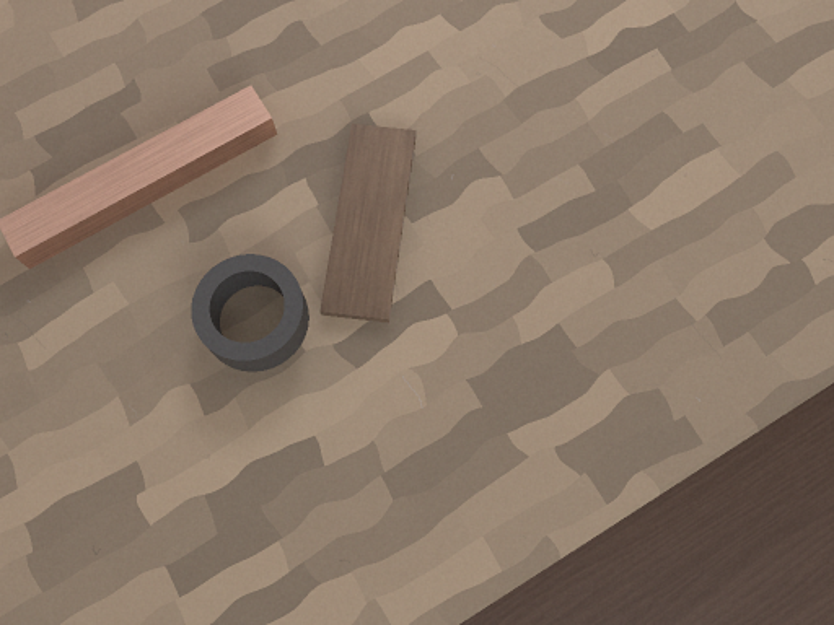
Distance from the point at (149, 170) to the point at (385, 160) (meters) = 0.11 m
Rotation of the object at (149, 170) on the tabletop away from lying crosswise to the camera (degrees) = 31 degrees
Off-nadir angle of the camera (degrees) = 18 degrees
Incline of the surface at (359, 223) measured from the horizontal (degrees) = 0 degrees
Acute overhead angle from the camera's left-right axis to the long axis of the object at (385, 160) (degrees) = 83 degrees
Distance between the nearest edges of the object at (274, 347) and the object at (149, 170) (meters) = 0.05 m
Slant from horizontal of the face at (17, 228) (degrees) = 0 degrees
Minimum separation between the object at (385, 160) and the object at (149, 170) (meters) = 0.03 m
